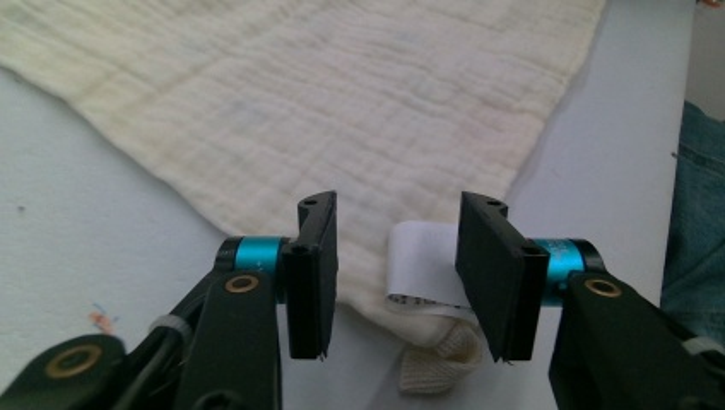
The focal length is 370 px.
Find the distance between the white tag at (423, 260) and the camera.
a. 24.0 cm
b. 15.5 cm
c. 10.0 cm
c.
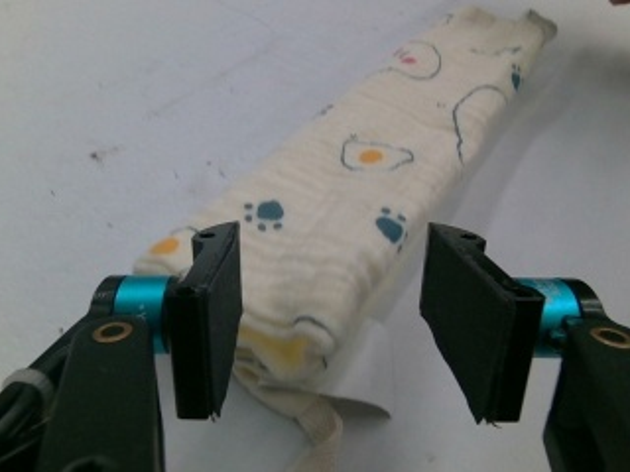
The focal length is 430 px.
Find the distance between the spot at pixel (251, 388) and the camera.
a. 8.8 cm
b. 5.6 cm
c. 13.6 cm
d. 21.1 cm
c.
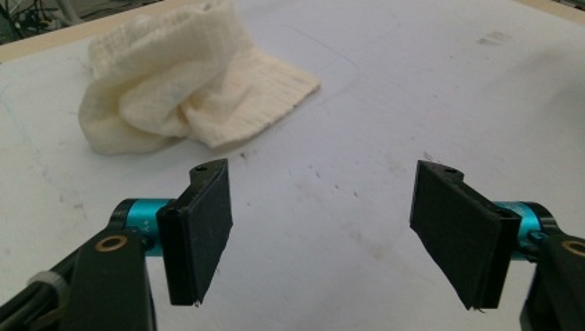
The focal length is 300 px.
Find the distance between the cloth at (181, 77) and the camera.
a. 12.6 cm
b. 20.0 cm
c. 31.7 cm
b.
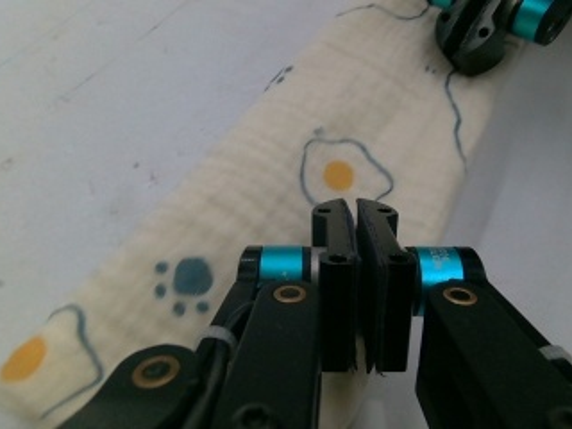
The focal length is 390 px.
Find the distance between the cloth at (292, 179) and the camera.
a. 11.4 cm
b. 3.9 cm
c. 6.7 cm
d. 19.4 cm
a.
